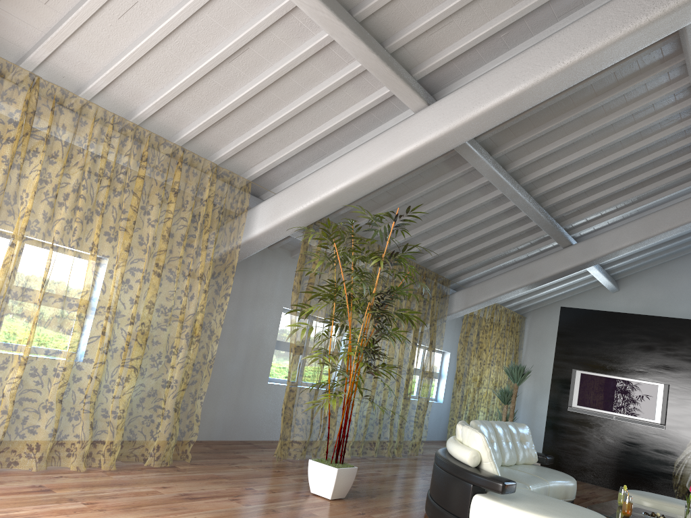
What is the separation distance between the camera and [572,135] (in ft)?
20.2

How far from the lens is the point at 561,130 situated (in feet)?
19.9

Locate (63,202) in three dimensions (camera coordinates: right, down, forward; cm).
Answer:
(-472, -94, 1000)

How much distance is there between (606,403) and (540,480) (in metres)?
4.07

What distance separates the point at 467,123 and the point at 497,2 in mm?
876

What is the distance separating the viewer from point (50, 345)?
9.44 m

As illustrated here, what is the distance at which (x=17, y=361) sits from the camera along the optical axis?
30.2 ft

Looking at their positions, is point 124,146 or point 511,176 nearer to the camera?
point 511,176

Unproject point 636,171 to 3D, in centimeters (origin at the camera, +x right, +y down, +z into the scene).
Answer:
(351, -106, 724)

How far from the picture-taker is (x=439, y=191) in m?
6.73

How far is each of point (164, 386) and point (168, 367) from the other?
31 cm

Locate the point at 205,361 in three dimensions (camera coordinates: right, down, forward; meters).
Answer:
(-2.20, 1.61, 9.42)

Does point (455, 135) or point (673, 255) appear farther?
point (673, 255)

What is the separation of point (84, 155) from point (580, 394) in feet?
29.6

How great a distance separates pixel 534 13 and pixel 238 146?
2.59 metres

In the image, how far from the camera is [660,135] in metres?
6.49

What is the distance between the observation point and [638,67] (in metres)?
5.37

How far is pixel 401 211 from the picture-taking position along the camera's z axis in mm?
6990

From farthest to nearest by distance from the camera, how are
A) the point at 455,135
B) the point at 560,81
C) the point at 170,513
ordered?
the point at 455,135 > the point at 560,81 > the point at 170,513

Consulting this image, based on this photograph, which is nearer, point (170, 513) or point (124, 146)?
point (170, 513)

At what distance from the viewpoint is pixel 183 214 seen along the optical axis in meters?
10.2

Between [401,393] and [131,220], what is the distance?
893cm

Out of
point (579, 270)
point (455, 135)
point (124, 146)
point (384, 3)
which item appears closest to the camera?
point (384, 3)
